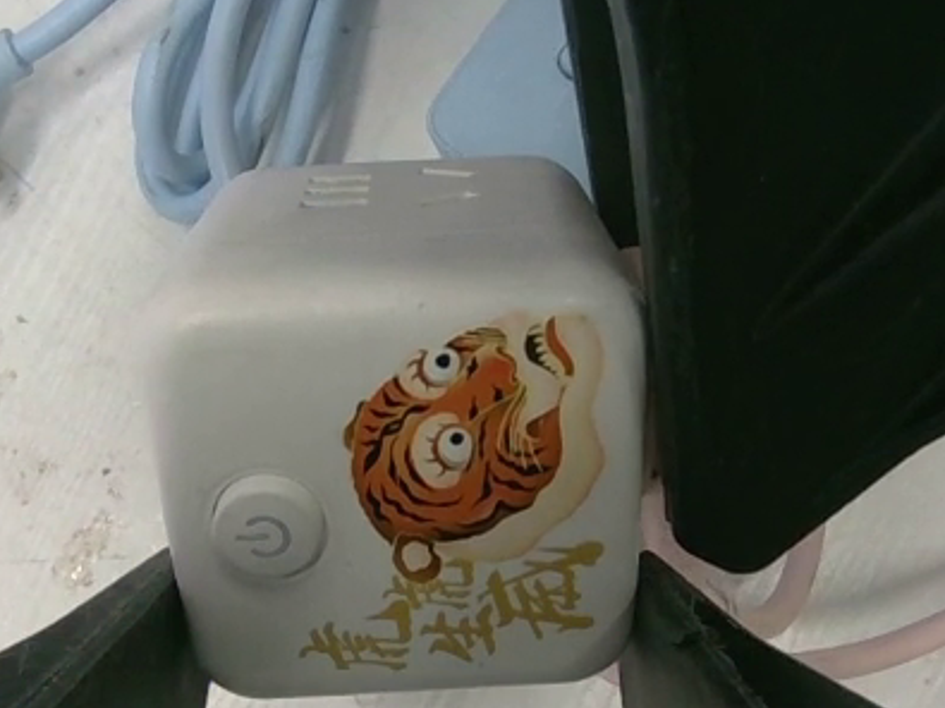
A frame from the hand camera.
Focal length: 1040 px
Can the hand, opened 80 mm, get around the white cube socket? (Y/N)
Y.
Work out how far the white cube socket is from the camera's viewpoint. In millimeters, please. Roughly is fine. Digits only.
110
